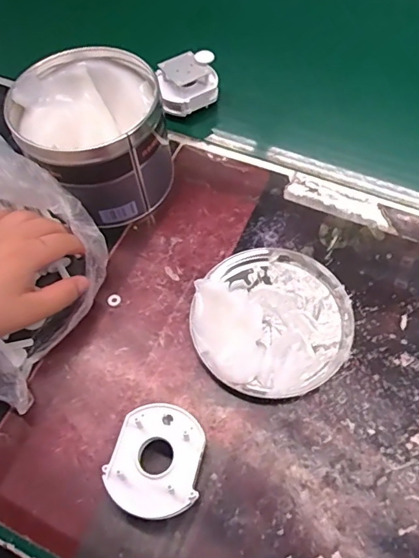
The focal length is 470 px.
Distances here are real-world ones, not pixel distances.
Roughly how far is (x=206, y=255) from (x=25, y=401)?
0.626 ft

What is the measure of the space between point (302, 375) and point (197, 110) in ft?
1.022

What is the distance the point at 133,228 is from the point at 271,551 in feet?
0.943

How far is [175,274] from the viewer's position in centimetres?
42.2

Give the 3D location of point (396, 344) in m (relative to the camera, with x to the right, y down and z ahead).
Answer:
(0.151, 0.053, 0.380)

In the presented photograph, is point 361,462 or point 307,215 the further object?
point 307,215

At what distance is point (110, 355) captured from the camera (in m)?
0.387

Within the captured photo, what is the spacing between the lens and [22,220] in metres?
0.367

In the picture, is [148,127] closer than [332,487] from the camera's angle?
No

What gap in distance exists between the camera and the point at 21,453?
1.158ft

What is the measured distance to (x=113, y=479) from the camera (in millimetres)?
317

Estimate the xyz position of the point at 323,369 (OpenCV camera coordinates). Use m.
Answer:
(0.089, 0.071, 0.371)

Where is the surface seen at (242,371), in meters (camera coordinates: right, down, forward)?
(0.025, 0.071, 0.364)

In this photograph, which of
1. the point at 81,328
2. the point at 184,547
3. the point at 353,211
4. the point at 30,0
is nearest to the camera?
the point at 184,547

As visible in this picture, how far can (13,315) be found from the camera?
34.1 cm

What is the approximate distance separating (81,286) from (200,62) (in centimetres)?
28.2

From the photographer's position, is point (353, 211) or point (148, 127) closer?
point (148, 127)

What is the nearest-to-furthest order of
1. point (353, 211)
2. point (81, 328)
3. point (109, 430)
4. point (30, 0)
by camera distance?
point (109, 430) < point (81, 328) < point (353, 211) < point (30, 0)

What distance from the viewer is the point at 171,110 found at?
494 mm

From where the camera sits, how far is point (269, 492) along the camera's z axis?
1.089 feet

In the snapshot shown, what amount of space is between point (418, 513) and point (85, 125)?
406 millimetres

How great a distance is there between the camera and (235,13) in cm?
80.2

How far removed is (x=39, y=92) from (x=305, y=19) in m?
0.562
